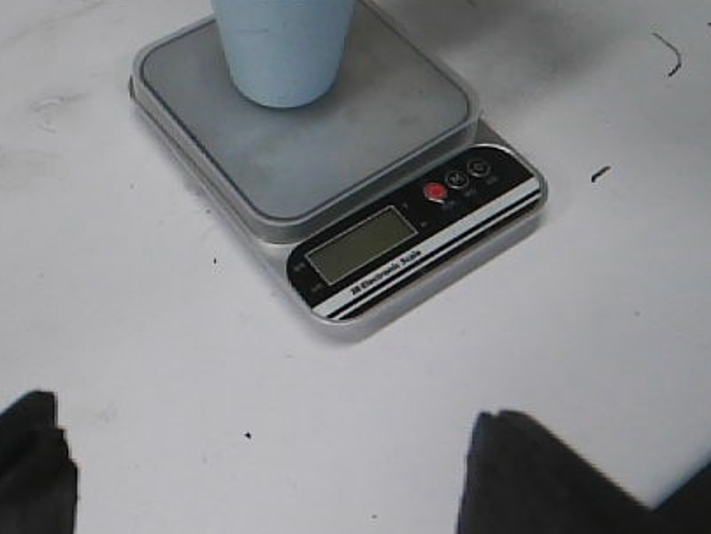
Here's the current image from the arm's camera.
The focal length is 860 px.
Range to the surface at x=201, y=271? around 43.1 centimetres
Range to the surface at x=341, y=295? around 40.5 centimetres
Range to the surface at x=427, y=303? around 42.8 centimetres
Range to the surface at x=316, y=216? around 41.4 centimetres
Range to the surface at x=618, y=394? around 40.9 centimetres
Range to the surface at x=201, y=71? around 45.6 centimetres
